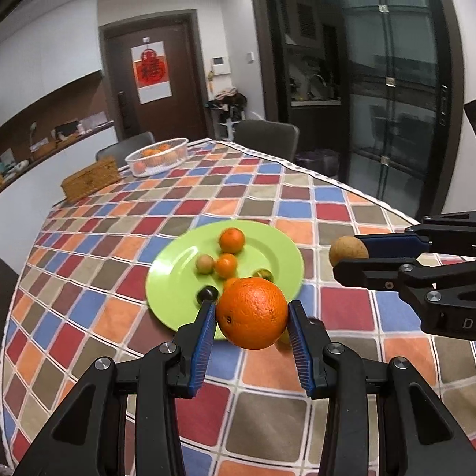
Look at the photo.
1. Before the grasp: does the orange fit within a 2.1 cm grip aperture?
no
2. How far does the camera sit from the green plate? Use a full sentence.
The green plate has a depth from the camera of 32.2 cm.
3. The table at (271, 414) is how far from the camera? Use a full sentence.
Judging by eye, the table is 17.1 cm from the camera.
